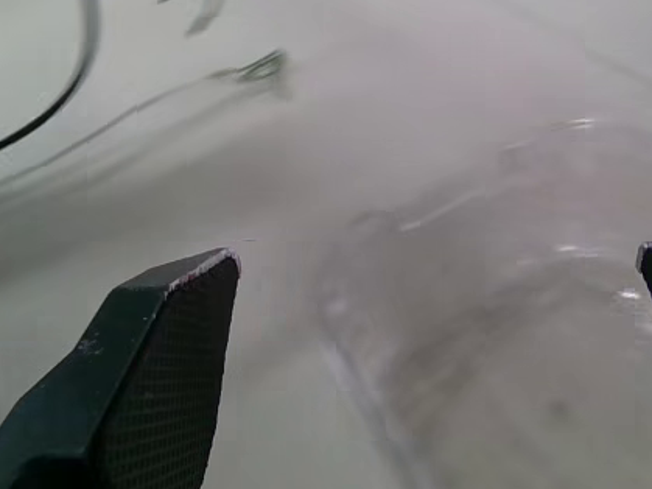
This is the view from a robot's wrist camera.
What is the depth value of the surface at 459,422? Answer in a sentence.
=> The camera is separated from the surface at 459,422 by 246mm.
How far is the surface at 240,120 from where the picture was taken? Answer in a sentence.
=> From the viewpoint of this photo, the surface at 240,120 is 400mm away.
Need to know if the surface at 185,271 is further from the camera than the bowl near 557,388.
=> No.
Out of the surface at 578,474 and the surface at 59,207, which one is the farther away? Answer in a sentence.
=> Of the surface at 578,474 and the surface at 59,207, the more distant from the viewpoint is the surface at 59,207.
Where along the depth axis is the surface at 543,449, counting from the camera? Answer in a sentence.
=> Along the camera's viewing axis, the surface at 543,449 is 230mm out.
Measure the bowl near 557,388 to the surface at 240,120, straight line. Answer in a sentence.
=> The direct distance between the bowl near 557,388 and the surface at 240,120 works out to 258mm.
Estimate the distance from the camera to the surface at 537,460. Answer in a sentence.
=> Relative to the camera, the surface at 537,460 sits at a depth of 228mm.
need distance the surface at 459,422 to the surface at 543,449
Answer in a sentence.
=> The surface at 459,422 and the surface at 543,449 are 34mm apart.
